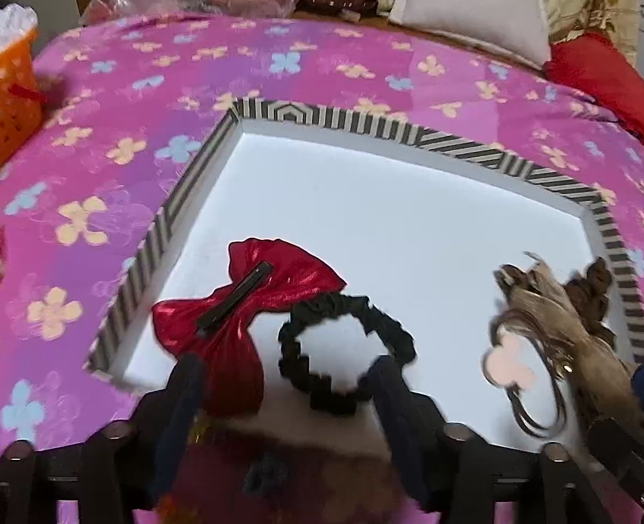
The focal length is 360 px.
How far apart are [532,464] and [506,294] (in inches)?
6.63

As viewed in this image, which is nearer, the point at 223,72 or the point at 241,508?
the point at 241,508

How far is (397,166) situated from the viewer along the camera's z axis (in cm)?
27.4

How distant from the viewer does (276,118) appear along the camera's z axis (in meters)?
0.268

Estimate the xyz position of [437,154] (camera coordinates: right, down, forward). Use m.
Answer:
(0.094, -0.086, 0.267)

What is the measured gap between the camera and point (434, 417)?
3.36 inches

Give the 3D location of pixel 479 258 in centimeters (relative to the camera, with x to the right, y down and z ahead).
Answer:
(11.0, -0.3, 23.1)

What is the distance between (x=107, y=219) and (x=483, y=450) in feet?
0.832

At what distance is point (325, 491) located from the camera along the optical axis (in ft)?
0.472

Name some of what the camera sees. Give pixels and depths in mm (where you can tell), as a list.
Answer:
- red bow clip (243, 304): 177 mm
- brown scrunchie (591, 287): 199 mm
- pink flower hair tie (512, 367)
- black scrunchie (344, 345): 188 mm

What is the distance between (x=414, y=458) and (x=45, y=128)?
45.6cm

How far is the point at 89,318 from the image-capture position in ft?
0.597

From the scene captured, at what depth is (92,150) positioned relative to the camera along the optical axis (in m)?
0.274

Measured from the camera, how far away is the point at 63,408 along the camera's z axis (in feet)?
0.484

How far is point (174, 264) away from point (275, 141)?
13.6 centimetres

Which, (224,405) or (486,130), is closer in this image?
(224,405)

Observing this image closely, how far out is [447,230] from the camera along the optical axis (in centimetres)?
24.3

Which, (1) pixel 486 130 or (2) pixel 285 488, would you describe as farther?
(1) pixel 486 130
